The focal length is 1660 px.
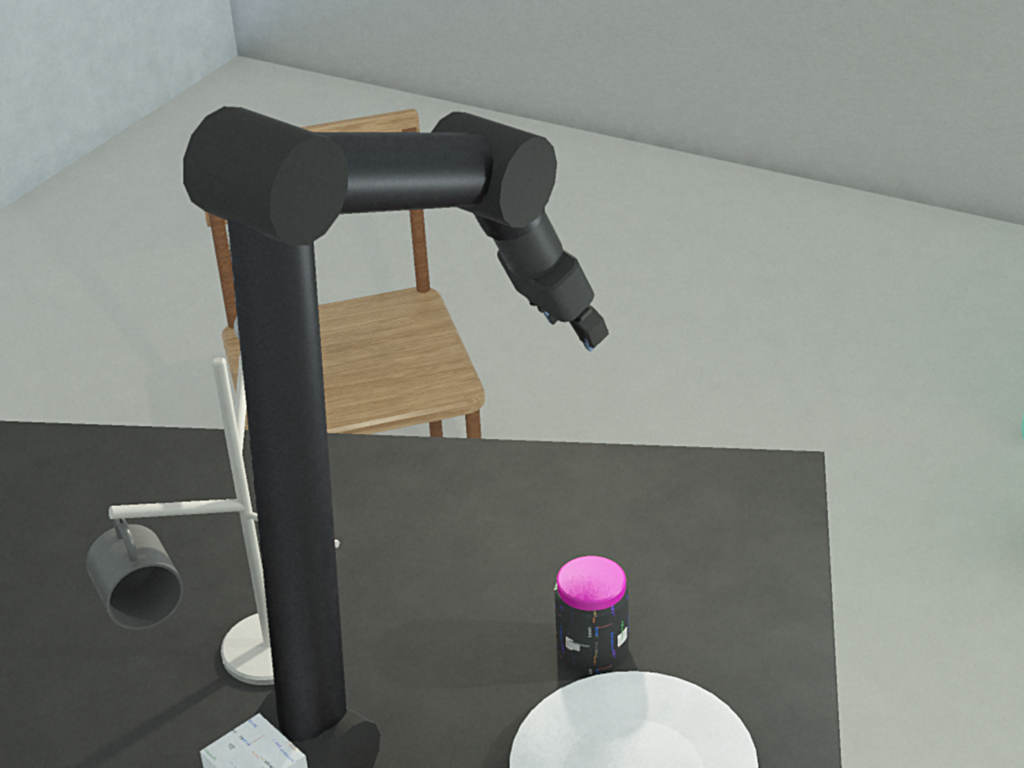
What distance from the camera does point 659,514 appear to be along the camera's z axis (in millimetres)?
2110

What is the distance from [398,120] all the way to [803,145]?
1.728m

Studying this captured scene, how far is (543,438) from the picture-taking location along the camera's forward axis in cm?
367.2

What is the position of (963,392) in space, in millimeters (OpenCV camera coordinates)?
(1015, 19, 3741)

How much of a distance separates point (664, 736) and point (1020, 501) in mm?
1855

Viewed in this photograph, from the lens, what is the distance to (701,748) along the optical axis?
1787mm

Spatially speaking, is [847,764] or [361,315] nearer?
[847,764]

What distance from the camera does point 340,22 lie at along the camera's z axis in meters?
5.083

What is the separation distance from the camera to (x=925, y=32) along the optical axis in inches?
163.71

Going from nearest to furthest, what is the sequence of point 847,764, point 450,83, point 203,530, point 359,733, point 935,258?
point 359,733
point 203,530
point 847,764
point 935,258
point 450,83

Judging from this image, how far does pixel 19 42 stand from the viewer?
4514 millimetres

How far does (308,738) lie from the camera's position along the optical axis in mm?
1652

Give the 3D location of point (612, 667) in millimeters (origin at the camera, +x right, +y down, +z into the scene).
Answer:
(114, 321, 1884)

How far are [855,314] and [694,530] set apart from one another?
2.052 meters

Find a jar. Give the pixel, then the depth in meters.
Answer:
(591, 615), 1.830 meters

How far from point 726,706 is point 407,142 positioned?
734 millimetres

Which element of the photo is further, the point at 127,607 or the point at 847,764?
the point at 847,764

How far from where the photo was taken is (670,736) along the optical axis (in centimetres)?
180.5
